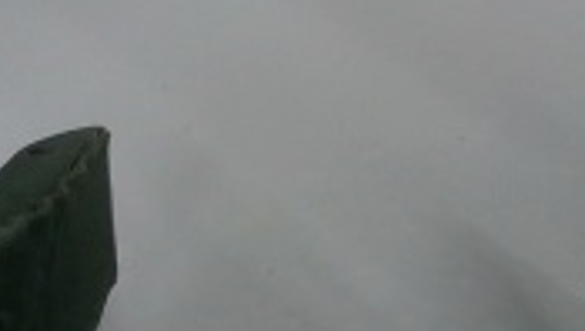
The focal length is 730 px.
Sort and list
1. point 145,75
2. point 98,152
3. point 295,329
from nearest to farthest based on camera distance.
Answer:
point 98,152, point 295,329, point 145,75

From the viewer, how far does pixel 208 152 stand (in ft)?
0.443

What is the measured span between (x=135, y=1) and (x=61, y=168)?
7.6cm

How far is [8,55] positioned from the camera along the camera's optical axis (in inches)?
5.67

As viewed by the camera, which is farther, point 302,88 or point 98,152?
point 302,88

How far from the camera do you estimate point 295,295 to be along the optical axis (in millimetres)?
124

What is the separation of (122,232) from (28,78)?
3.8 cm

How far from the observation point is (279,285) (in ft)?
0.411

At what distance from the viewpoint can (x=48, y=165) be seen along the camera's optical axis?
83 millimetres

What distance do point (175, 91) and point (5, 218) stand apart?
0.073 meters

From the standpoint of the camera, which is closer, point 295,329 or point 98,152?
point 98,152

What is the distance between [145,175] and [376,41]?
5.3 cm

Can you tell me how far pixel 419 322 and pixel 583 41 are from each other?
0.068 metres

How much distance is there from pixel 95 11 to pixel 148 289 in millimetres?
60

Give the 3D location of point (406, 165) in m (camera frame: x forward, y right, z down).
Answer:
(0.134, 0.021, 0.000)

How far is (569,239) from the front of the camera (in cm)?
12.9

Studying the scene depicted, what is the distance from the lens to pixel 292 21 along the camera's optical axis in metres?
0.148

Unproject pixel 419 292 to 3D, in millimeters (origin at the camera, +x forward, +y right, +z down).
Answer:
(125, 21, 21)

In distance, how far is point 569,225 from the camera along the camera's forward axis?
0.130m

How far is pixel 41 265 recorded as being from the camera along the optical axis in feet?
0.242

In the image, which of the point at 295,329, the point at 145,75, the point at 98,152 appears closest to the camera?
the point at 98,152

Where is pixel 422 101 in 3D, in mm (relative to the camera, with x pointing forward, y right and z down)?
(140, 25, -12)

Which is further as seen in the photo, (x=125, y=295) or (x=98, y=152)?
(x=125, y=295)
